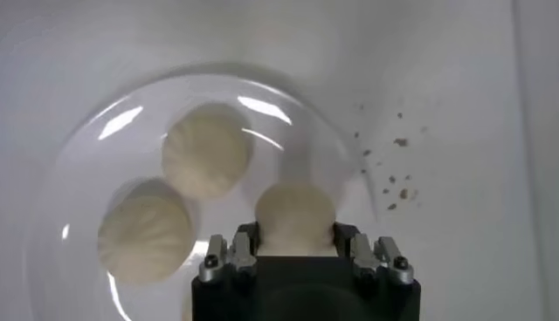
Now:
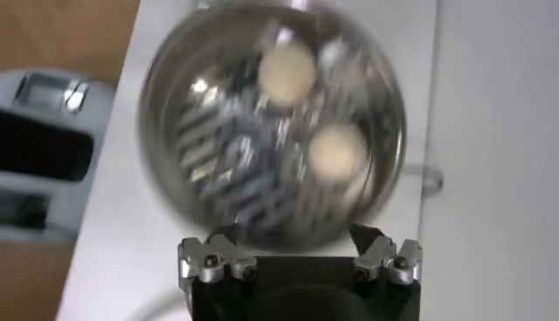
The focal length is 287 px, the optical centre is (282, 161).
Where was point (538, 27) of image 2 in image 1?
out of view
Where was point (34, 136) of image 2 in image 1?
out of view
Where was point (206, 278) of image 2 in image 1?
on the gripper
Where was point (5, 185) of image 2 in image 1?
out of view
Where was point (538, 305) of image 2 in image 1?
out of view
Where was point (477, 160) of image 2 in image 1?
out of view
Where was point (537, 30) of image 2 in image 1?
out of view
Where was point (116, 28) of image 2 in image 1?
out of view
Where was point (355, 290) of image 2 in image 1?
on the gripper
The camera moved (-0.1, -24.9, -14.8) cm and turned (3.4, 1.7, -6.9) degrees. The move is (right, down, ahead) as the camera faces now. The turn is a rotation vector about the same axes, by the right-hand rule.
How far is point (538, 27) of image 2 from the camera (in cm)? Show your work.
In image 1: out of view, so can't triangulate
Depth by eye ≈ 54.4 cm
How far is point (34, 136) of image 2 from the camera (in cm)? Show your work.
In image 1: out of view, so can't triangulate
Depth by eye ≈ 76.5 cm
